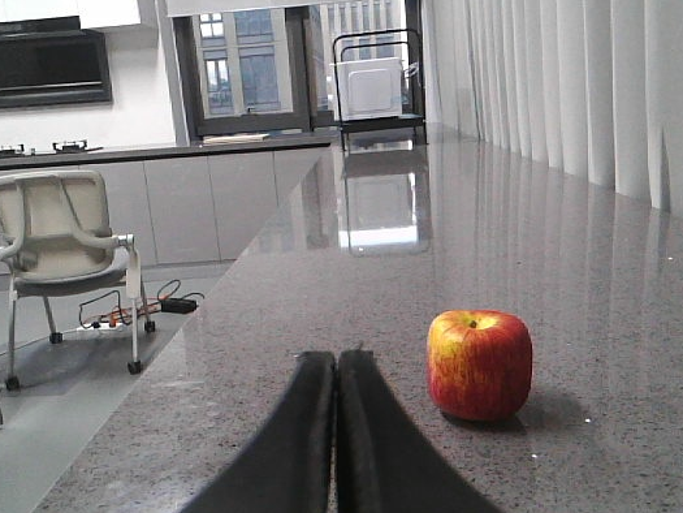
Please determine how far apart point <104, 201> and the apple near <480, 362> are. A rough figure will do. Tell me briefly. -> The estimated distance from the apple near <480, 362> to point <104, 201> is 234 centimetres.
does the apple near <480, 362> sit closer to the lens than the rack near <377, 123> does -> yes
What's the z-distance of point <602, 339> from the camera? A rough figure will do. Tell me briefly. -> The distance from the camera to point <602, 339> is 53 centimetres.
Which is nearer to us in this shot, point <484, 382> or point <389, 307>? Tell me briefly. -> Looking at point <484, 382> and point <389, 307>, what sits nearer the lens is point <484, 382>.
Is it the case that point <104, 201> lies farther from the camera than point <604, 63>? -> yes
